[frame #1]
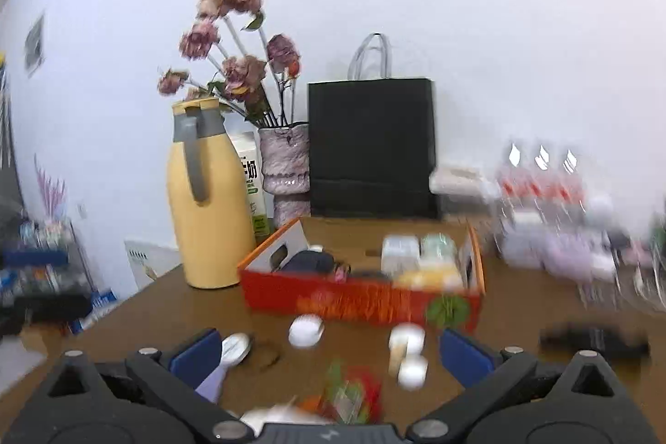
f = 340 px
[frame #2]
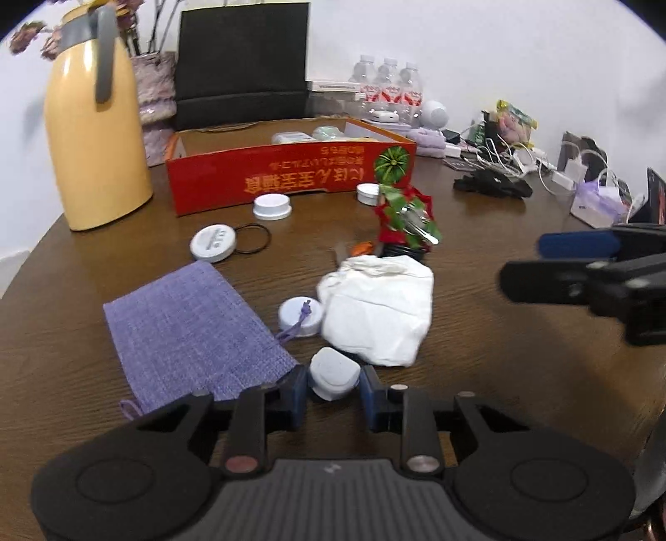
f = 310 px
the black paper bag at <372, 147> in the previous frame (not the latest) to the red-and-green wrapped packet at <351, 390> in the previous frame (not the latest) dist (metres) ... 0.467
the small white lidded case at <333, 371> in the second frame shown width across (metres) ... 0.025
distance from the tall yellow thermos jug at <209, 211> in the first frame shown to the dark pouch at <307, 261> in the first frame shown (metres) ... 0.182
